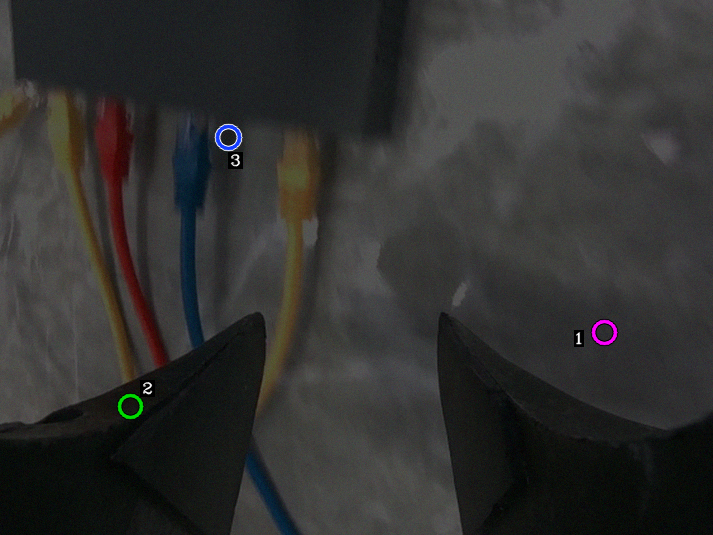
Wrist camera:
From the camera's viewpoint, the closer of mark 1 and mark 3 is mark 1.
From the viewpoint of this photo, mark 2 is 8.2 cm away.
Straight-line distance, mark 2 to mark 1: 13.7 cm.
